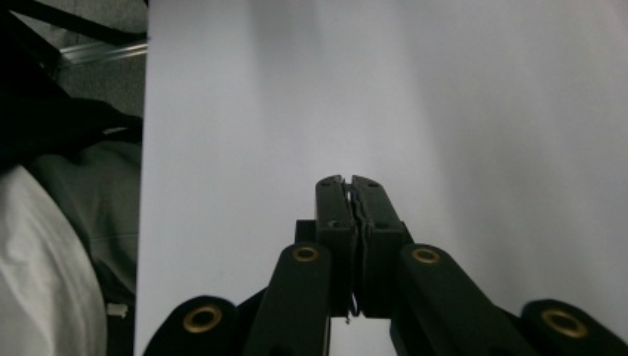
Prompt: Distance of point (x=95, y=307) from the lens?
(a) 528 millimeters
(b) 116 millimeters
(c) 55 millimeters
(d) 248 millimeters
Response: d

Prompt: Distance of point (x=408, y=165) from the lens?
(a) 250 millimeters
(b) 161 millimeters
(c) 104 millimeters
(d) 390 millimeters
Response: b

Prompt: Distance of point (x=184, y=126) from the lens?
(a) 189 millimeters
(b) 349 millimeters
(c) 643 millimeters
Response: a

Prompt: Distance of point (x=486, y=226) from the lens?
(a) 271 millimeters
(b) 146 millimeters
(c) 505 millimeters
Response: b

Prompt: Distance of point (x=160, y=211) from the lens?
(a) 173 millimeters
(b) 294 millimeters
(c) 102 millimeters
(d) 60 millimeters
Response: a

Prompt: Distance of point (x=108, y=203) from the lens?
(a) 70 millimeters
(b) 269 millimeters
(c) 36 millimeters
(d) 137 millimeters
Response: b

